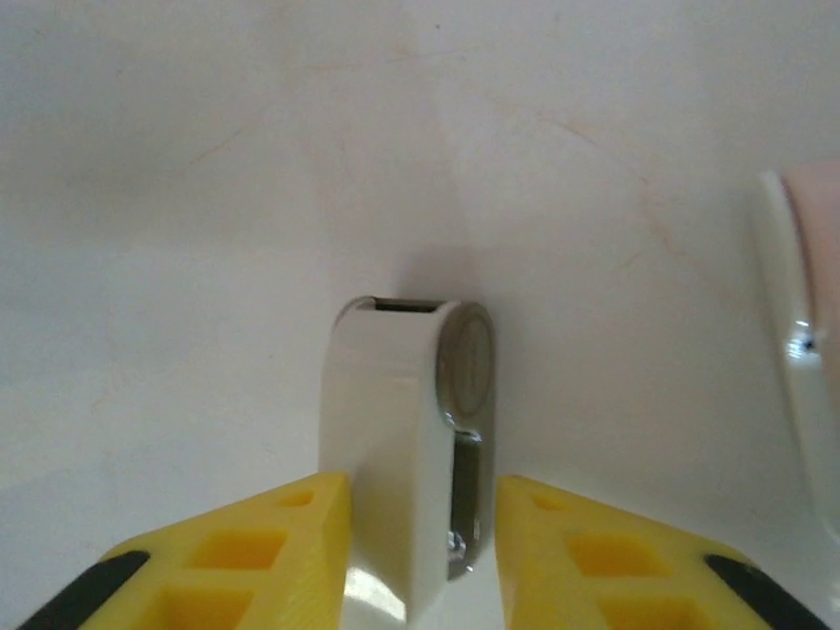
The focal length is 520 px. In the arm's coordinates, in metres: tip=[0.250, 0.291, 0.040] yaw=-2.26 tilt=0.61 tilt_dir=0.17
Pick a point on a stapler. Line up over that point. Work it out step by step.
Stapler: pixel (399, 420)
Spot straight below the gripper: (424, 499)
Error right in the picture ≈ -0.003 m
Error up in the picture ≈ 0.016 m
Picture right, in the arm's axes = (cos(yaw), sin(yaw)) = (cos(-2.26), sin(-2.26)) = (-0.636, -0.772)
Picture up, in the arm's axes = (-sin(yaw), cos(yaw)) = (0.772, -0.636)
Move = error right × picture right + error up × picture up = -0.003 × (-0.636, -0.772) + 0.016 × (0.772, -0.636) = (0.014, -0.008) m
New position = tip + move = (0.250, 0.291) + (0.014, -0.008) = (0.264, 0.283) m
Distance to move = √(0.014² + (-0.008)²) = 0.016 m
Lined up before the move (within 0.02 m)? 0.016 < 0.02, so yes
